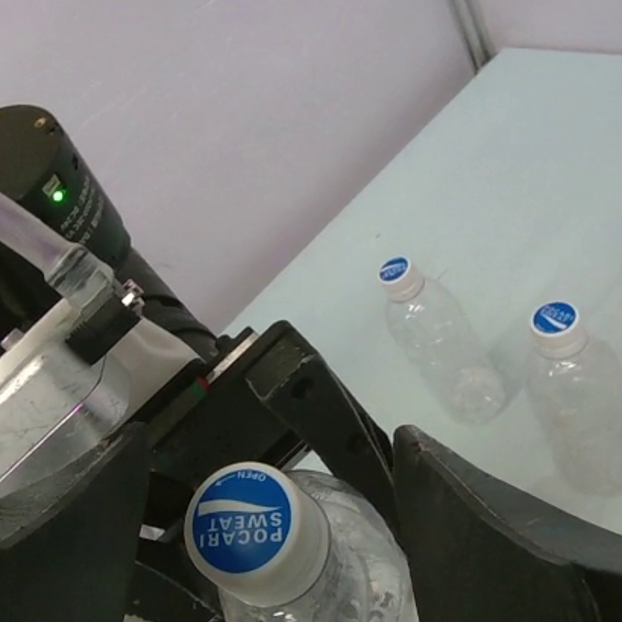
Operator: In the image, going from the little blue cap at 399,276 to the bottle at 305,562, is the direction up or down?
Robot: down
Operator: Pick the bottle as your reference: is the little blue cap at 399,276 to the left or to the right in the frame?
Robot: right
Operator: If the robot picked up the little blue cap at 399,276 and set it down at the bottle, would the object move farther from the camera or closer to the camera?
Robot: closer
